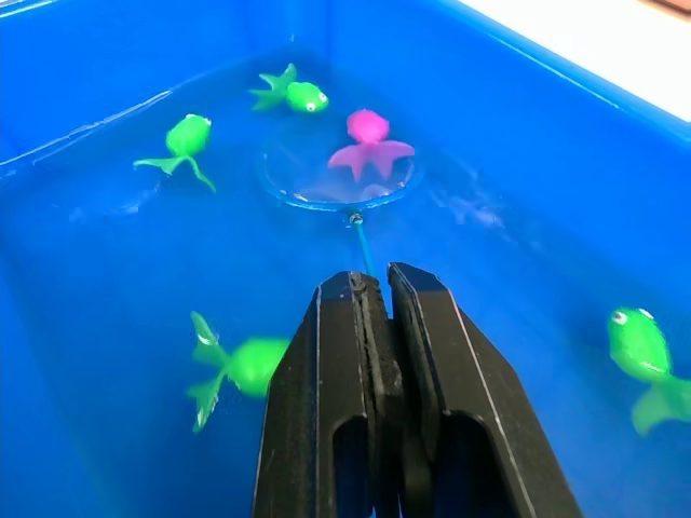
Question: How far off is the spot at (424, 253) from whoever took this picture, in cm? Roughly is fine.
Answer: Looks like 16 cm.

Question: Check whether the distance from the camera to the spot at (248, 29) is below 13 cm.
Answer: no

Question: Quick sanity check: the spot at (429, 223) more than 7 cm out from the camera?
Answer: yes

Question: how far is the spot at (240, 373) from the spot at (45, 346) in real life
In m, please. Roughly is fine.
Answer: That's roughly 0.07 m.

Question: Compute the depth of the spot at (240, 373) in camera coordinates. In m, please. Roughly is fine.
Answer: Its depth is about 0.12 m.

